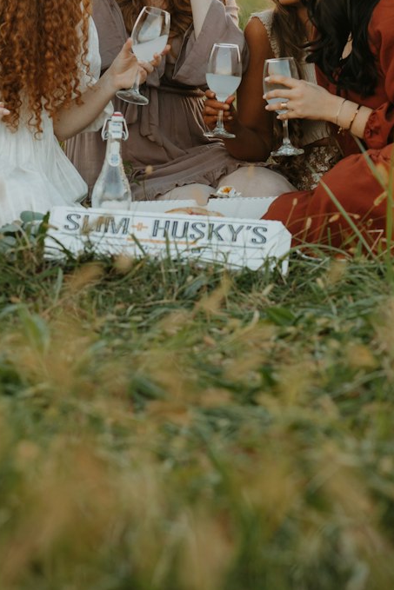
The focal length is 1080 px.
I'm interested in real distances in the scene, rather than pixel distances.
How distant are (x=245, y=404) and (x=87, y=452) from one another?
0.53 meters

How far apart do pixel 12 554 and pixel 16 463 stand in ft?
1.23

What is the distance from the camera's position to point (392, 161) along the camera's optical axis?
328 centimetres

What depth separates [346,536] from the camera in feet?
5.60

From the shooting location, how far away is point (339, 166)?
11.5ft

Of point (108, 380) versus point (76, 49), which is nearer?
point (108, 380)

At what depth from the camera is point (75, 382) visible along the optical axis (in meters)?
2.17

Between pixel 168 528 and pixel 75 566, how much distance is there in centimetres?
17

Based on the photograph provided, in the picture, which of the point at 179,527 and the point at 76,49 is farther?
the point at 76,49

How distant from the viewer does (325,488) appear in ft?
6.14

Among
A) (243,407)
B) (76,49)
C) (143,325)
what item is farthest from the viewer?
(76,49)

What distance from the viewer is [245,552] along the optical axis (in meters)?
1.66

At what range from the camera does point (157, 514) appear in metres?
1.71

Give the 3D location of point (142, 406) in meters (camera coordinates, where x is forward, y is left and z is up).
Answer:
(2.31, 0.12, -0.23)

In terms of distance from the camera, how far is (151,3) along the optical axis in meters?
4.26

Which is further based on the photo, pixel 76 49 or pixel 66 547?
pixel 76 49

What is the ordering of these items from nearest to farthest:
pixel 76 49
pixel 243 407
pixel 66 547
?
pixel 66 547, pixel 243 407, pixel 76 49

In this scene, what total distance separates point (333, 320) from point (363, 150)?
2.53 feet

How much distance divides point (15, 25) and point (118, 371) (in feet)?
5.18

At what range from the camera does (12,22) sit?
3.48 meters

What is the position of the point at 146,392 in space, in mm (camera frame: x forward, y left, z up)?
(2327, 107, -206)

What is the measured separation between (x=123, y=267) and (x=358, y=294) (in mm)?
650

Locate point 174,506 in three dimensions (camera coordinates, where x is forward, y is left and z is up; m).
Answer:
(1.81, 0.04, -0.35)
